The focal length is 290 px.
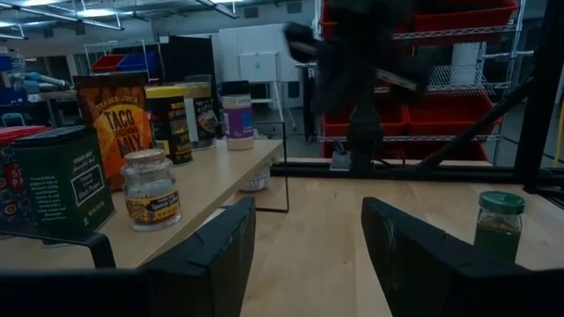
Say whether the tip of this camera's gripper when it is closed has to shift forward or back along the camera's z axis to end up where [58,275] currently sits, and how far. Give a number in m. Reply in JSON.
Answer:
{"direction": "back", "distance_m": 0.074}

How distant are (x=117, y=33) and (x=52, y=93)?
2.40 meters

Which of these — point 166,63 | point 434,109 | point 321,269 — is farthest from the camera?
point 166,63

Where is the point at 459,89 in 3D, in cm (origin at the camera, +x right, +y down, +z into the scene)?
(115.4, -47.2, 185.8)

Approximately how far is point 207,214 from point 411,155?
188.6 centimetres

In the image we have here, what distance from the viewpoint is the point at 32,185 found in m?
0.20

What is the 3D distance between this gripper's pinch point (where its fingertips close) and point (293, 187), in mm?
574

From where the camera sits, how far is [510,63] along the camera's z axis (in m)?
2.04

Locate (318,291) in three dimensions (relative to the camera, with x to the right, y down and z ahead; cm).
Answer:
(4.3, 16.0, 34.8)

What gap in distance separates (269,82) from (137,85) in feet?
16.51

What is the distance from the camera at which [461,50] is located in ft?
6.93

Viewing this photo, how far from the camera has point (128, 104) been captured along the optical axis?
0.28m

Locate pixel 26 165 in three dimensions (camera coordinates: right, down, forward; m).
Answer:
(-0.174, 0.003, 0.191)

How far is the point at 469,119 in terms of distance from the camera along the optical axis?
187.3cm

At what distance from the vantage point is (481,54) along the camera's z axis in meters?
2.12

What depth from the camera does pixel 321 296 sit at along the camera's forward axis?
1.119ft

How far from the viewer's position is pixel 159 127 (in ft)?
1.24

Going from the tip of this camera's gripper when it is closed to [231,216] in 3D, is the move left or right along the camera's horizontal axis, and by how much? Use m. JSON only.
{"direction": "left", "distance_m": 0.026}

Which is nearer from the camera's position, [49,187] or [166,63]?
[49,187]

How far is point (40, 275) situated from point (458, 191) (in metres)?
0.71

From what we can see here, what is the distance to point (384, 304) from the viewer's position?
32.4 cm

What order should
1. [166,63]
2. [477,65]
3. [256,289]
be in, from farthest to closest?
1. [166,63]
2. [477,65]
3. [256,289]

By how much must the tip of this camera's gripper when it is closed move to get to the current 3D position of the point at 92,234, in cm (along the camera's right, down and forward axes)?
(-11.7, 2.2, 4.8)

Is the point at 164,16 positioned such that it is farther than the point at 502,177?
Yes

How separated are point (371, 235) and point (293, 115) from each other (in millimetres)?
5136

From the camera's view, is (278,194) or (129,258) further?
(278,194)

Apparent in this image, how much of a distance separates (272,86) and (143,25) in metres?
2.45
